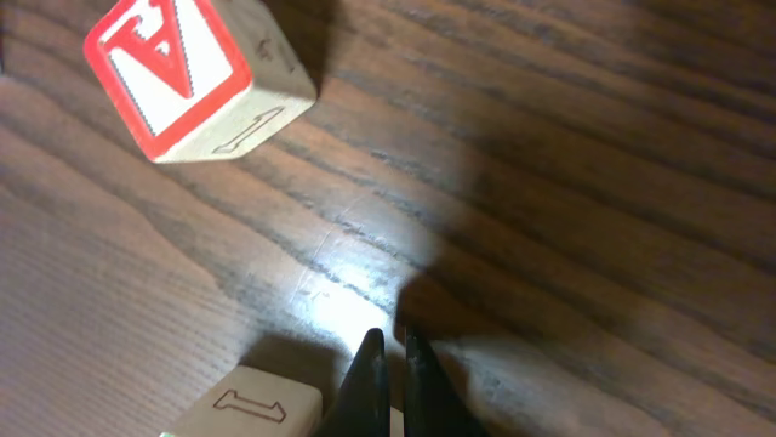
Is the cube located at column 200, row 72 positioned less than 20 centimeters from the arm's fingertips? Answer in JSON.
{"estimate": true}
